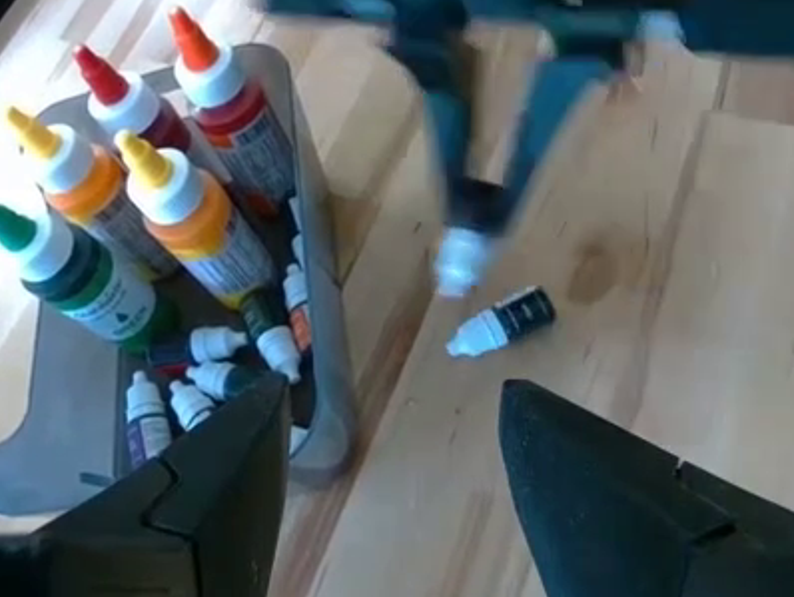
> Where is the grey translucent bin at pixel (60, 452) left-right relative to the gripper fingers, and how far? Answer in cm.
13.3 left
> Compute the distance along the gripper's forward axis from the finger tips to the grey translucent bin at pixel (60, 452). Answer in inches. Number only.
5.5
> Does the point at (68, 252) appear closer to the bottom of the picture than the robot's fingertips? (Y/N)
N
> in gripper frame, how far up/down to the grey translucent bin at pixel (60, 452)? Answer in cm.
10.1 down
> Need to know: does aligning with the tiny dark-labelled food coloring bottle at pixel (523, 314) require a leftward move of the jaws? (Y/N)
N
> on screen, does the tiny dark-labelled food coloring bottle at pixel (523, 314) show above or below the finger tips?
above
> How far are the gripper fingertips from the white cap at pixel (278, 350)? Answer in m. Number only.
0.198
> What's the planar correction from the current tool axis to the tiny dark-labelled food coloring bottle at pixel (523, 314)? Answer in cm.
6.7 right and 4.8 down
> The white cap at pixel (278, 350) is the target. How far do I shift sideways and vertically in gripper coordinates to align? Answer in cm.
4.3 left and 7.1 down
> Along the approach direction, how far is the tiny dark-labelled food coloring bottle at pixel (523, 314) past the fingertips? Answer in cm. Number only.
16.8
